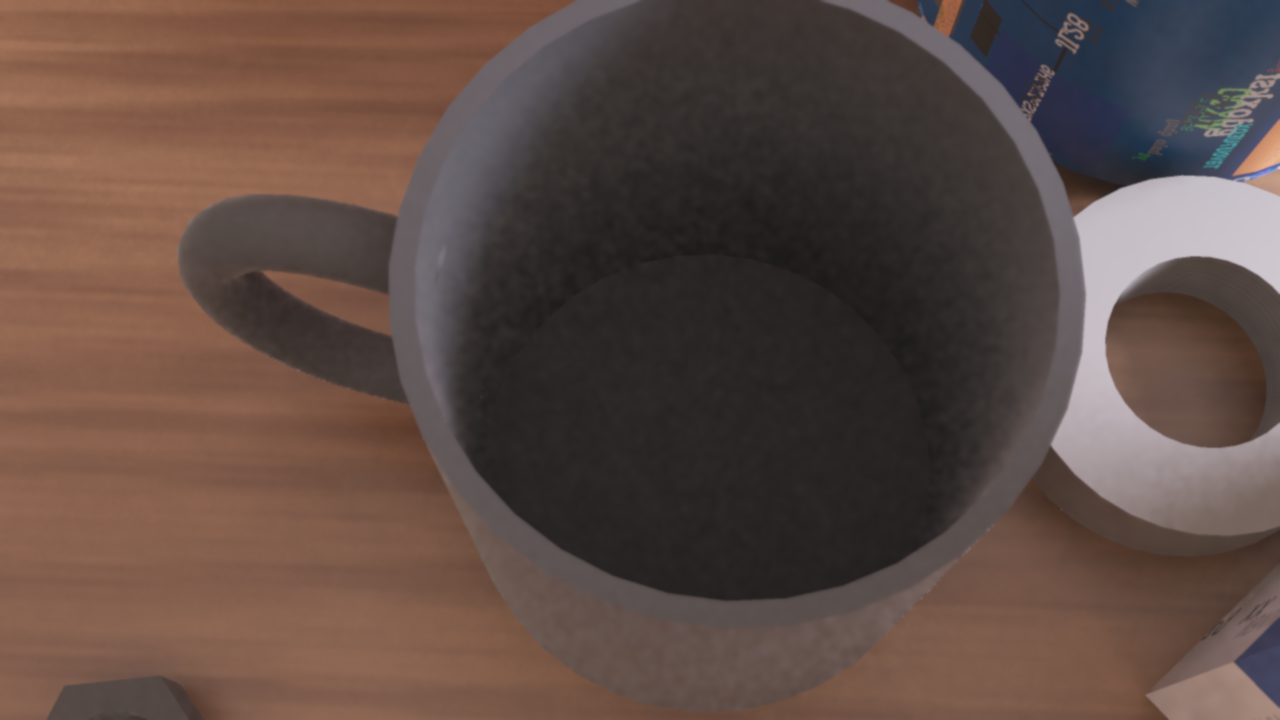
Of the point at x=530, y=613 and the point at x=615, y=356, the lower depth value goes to the point at x=530, y=613.
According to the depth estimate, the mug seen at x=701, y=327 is 31 centimetres from the camera.
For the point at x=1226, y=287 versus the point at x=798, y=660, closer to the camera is the point at x=798, y=660.
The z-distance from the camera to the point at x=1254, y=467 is 29 centimetres.
